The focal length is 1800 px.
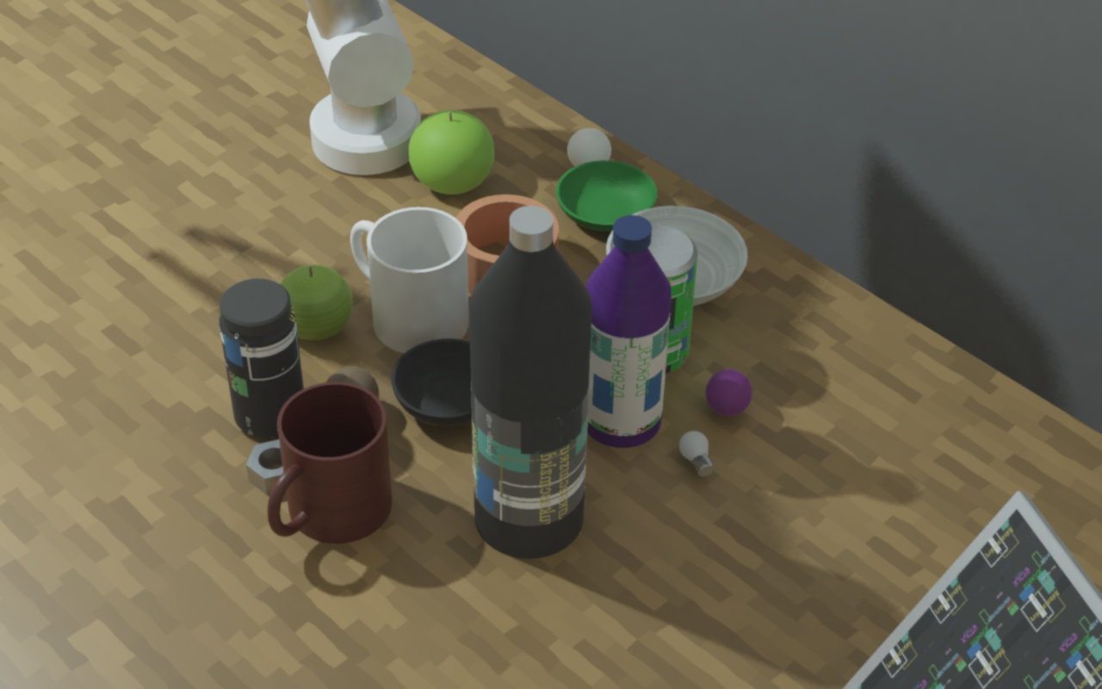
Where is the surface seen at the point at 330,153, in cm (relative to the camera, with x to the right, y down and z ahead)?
(-21.4, -18.5, 175.1)

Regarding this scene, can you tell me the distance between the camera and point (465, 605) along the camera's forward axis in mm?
1386

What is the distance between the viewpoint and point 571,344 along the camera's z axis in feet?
4.171

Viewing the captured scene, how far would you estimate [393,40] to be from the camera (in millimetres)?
1669

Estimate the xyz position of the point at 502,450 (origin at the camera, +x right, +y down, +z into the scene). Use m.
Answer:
(-0.036, 0.079, 1.340)

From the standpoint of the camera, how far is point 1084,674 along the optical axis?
3.801ft

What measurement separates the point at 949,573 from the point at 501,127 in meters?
0.750

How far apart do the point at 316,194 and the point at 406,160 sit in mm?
96

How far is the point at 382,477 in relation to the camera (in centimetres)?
141.0

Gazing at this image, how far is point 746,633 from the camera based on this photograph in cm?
137.1

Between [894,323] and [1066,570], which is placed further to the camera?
[894,323]

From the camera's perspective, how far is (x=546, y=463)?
4.414ft

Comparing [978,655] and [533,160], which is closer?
[978,655]

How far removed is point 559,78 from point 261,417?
0.840m

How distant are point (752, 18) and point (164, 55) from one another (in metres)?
0.619

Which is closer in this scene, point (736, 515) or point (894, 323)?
point (736, 515)

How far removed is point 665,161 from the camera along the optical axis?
211.8 cm
